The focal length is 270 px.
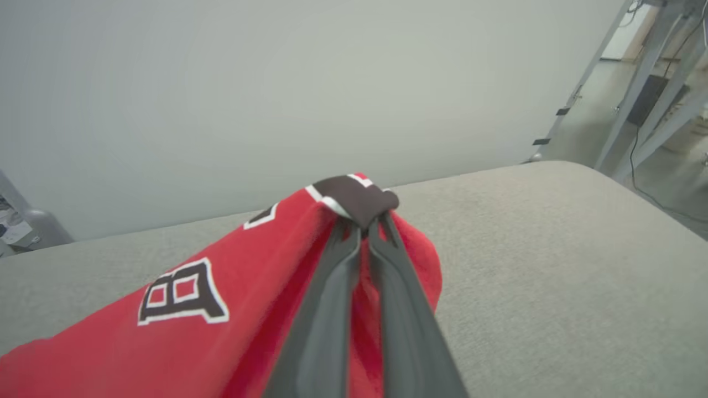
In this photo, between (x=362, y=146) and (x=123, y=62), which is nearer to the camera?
(x=123, y=62)

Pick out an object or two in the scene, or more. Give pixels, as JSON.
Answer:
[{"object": "garment", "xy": [182, 309]}]

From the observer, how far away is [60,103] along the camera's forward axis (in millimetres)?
376

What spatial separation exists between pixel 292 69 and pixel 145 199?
1.260ft

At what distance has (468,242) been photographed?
33.4 centimetres

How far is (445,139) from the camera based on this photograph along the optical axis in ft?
1.987

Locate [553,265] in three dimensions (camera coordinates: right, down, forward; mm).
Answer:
(245, 93, 322)

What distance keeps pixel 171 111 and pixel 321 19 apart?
276 millimetres

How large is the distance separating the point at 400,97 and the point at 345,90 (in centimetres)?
10.7

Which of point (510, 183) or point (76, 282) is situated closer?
point (76, 282)

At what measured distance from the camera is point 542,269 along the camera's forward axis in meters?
0.313

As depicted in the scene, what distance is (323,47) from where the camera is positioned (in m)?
0.419

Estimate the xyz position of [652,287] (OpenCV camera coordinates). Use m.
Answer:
(0.376, 0.123, 0.316)

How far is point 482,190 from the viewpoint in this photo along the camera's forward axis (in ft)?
1.457

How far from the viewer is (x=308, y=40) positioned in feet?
1.335

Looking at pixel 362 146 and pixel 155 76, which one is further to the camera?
pixel 362 146

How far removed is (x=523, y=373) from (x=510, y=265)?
120 mm

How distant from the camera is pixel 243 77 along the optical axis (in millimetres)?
418
